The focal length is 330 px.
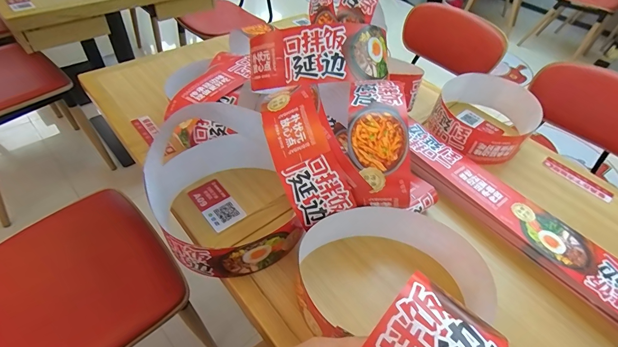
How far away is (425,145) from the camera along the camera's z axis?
2.061 feet

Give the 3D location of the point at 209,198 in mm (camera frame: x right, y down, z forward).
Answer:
(-165, 41, 541)

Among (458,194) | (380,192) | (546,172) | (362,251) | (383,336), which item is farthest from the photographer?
(546,172)

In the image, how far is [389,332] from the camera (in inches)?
9.34

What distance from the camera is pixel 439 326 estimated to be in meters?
0.237

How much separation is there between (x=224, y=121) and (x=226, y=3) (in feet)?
5.337

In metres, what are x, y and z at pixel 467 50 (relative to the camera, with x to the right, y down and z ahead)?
(0.546, -0.424, 1.124)

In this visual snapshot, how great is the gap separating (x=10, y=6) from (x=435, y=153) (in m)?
1.198

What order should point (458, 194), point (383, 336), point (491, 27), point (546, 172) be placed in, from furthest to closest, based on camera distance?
point (491, 27), point (546, 172), point (458, 194), point (383, 336)

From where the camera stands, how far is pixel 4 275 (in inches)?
28.76

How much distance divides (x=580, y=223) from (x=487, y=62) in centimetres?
66.3

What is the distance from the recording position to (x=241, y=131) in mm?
527

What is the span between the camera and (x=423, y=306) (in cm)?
24.6

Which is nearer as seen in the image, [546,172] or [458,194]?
[458,194]

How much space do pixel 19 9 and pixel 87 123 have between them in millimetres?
519

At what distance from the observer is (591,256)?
0.492 meters

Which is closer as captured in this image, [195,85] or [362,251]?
[362,251]

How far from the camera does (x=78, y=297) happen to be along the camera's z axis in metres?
0.764

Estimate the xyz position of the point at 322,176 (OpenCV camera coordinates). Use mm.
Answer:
(18, 4, 431)

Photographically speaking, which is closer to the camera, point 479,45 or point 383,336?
point 383,336

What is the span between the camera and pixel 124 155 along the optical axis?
1.430 m

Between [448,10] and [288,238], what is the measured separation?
1.048m

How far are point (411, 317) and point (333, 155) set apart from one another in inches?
9.13
